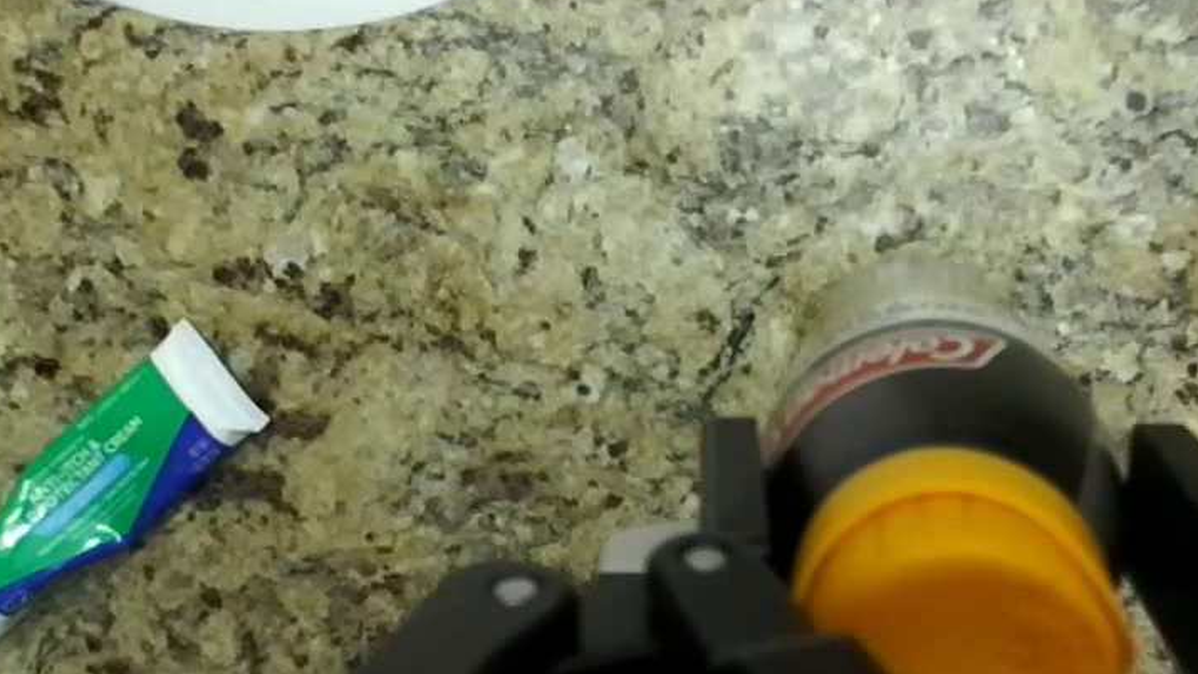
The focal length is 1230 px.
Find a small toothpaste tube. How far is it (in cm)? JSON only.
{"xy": [177, 413], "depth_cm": 33.8}
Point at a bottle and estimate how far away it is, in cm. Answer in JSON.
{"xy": [938, 463], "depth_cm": 13.9}
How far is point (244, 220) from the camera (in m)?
0.340
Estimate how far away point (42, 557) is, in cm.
33.5
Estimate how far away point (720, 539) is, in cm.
12.7
